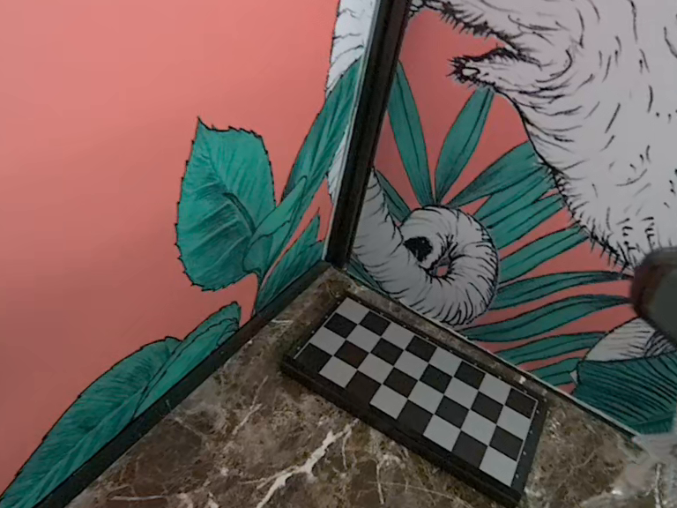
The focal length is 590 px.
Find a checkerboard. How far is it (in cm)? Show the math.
Location: (452, 410)
Edge pixels: (316, 330), (532, 456)
Size in pixels = √((532 − 316)² + (456 − 330)²) = 250 px
True size ≈ 27.1 cm
Depth = focal length × true size ÷ size in pixels = 590 × 27.1 ÷ 250 = 64.0 cm
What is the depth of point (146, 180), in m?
0.494
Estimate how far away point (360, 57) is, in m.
0.730
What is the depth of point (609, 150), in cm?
65.8
